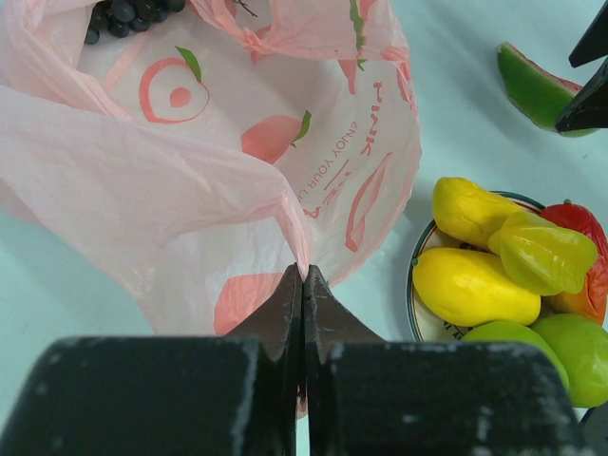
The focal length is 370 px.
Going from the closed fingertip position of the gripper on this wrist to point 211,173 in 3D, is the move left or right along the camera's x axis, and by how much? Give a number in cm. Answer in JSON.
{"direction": "left", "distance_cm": 4.8}

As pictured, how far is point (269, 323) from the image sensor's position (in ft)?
0.294

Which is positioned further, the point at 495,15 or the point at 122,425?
the point at 495,15

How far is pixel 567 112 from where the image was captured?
1.014ft

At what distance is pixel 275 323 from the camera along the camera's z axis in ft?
0.294

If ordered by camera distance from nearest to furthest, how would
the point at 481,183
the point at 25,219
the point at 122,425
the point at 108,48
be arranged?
the point at 122,425
the point at 25,219
the point at 108,48
the point at 481,183

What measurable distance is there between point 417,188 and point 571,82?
0.232m

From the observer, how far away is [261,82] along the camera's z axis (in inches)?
13.64

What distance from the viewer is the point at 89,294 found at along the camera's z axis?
0.292 metres

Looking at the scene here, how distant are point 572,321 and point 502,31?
319 mm

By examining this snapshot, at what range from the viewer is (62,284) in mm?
290

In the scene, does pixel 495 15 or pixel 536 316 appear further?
pixel 495 15

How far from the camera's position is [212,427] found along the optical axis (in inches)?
1.19

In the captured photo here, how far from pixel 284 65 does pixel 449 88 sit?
0.176 meters

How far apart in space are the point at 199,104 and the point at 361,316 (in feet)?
0.785

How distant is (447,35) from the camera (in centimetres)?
39.9

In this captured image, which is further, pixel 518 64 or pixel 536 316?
pixel 518 64

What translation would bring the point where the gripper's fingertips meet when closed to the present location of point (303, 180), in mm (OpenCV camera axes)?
(-1, -61, 175)

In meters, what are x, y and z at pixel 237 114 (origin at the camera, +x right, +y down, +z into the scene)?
(-0.063, -0.106, 0.338)

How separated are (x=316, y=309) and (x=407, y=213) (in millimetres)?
274

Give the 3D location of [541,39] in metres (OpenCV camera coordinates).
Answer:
(0.270, -0.220, 0.422)

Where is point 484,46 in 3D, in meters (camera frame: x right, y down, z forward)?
(0.195, -0.204, 0.406)

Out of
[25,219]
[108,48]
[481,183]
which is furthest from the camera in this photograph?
[481,183]

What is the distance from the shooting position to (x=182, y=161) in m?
0.192

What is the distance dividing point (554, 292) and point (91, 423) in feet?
1.060

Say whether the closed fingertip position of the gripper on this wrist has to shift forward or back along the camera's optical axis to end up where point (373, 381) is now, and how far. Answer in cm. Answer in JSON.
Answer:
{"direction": "back", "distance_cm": 11.7}

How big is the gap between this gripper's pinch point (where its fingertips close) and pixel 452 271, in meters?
0.186
